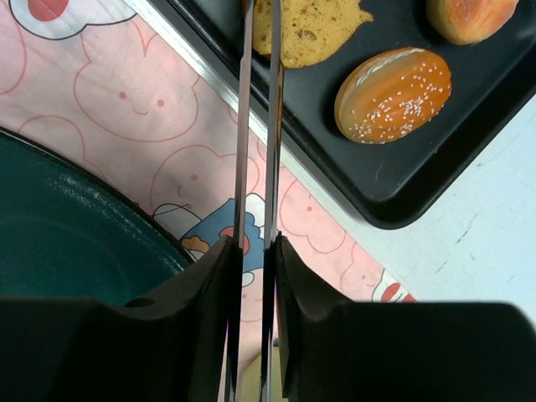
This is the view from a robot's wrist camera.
[request] Hit the seeded bun sideways toward the nearest side edge of the frame. Which way is that, left or right?
a. right
b. left
[reply] a.
[request] Which side should I shove the seeded bun from, left or right, so it slides out of the frame across the more distant side edge?
a. left
b. right
[reply] b.
